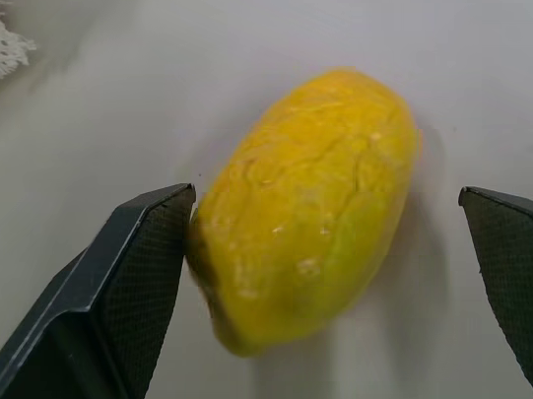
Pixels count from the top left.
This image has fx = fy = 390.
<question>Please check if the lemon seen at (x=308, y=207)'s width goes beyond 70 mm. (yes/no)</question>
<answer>No.</answer>
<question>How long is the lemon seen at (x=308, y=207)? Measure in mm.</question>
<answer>75 mm.</answer>
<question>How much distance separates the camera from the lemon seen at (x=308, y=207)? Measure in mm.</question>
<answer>77 mm.</answer>
